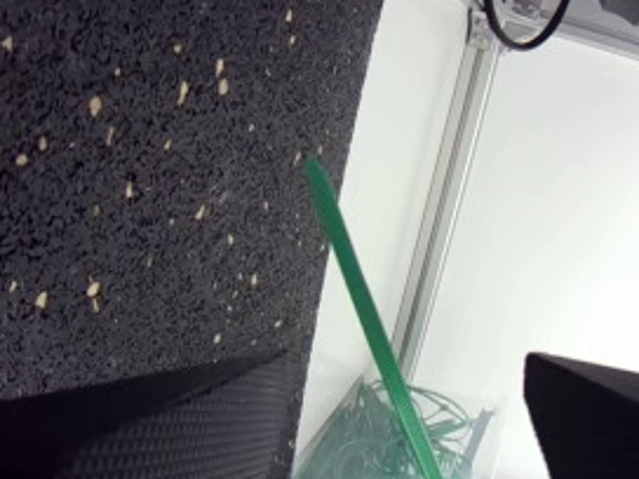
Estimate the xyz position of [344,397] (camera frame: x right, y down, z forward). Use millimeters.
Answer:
(24, 176, 578)

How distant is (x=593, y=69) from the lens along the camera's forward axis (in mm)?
577

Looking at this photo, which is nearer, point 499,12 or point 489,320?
point 499,12

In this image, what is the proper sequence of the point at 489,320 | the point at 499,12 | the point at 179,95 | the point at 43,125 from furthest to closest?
1. the point at 489,320
2. the point at 499,12
3. the point at 179,95
4. the point at 43,125

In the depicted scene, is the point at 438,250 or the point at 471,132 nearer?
the point at 471,132

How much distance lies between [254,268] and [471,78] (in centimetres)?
46.3

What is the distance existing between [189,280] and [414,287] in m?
0.539

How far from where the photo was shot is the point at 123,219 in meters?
0.165

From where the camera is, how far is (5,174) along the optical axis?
11.7 cm

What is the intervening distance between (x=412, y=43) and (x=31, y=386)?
0.375 meters

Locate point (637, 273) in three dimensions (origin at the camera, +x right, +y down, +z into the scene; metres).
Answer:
(0.417, 0.048, 0.616)

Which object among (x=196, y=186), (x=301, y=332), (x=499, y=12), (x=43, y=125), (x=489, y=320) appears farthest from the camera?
(x=489, y=320)

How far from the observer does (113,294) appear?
171 mm

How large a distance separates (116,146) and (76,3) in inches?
1.83

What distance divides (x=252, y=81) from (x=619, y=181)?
0.565 m

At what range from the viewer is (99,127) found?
14.3 cm

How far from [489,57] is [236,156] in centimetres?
49.1

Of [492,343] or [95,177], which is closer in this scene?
[95,177]

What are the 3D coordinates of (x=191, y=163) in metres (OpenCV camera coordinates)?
(-0.047, -0.027, 0.190)

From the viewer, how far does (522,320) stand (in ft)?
2.304

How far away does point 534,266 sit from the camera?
0.676 metres

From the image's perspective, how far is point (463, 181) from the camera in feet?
2.139

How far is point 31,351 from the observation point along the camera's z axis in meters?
0.140
